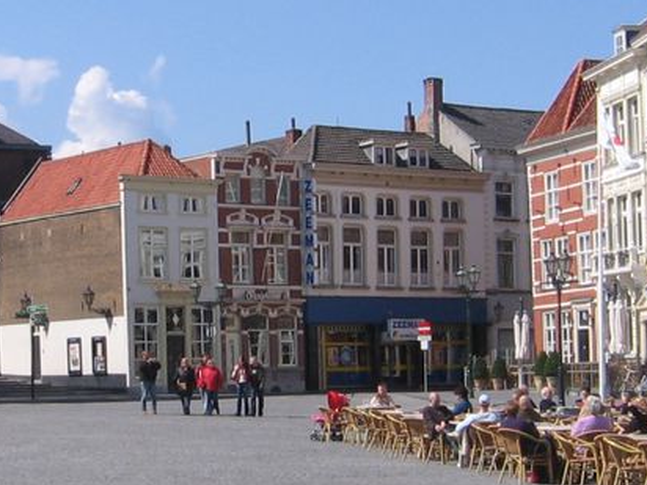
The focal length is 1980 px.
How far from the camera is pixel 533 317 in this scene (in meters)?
74.4

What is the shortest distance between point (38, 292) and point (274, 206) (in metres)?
9.68

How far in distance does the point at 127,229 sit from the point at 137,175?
202cm

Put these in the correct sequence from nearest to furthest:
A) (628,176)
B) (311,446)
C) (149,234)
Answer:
(311,446)
(628,176)
(149,234)

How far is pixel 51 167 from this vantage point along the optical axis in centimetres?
7934

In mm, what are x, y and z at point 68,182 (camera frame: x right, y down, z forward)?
(-9892, -2313, 76347)

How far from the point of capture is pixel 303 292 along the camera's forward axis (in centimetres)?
7623

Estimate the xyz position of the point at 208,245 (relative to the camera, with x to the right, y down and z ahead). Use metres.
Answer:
(-4.31, 0.12, 73.82)

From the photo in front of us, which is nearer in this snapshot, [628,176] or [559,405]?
[559,405]

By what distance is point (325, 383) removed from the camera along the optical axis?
7712 cm

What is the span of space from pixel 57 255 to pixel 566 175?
65.0 ft

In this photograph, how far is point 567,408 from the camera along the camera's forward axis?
33.4 m

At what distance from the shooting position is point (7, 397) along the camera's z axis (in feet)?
208

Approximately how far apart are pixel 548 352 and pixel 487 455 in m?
39.7

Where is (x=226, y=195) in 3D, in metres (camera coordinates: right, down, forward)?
(-3.65, -1.78, 74.78)

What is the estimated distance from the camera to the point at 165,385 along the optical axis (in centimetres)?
7296

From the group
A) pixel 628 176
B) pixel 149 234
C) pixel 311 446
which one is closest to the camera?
pixel 311 446

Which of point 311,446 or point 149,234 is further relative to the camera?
point 149,234

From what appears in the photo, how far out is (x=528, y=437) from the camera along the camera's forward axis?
24.5 metres

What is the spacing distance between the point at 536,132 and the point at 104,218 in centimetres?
1599

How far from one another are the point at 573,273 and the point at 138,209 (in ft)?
52.1

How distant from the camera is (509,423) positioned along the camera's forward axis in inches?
987

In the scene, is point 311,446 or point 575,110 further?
point 575,110
